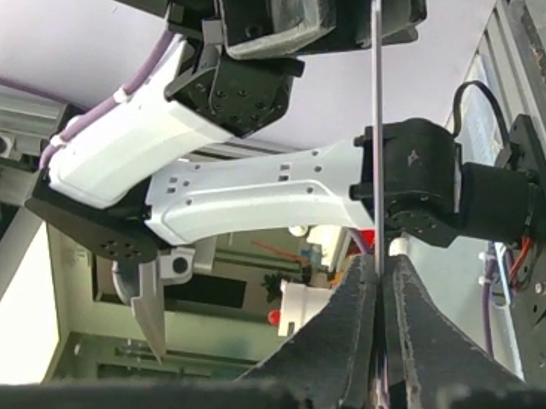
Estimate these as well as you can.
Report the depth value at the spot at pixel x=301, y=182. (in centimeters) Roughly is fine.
Roughly 51 centimeters.
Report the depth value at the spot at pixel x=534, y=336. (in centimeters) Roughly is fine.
Roughly 47 centimeters.
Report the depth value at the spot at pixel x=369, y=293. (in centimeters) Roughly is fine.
Roughly 11 centimeters.
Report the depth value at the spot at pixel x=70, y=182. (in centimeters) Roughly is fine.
Roughly 53 centimeters.
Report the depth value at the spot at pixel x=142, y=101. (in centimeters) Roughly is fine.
Roughly 44 centimeters.
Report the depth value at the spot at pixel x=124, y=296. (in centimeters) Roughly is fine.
Roughly 82 centimeters.
